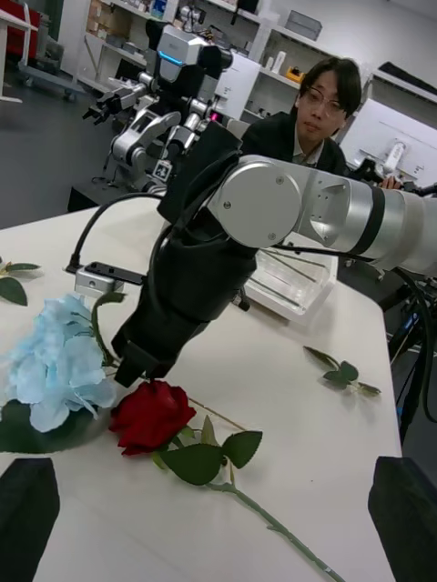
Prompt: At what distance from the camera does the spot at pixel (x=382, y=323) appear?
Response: About 92 centimetres

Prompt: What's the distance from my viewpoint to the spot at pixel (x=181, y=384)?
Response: About 47 centimetres

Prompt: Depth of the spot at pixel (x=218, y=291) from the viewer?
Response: About 33 centimetres

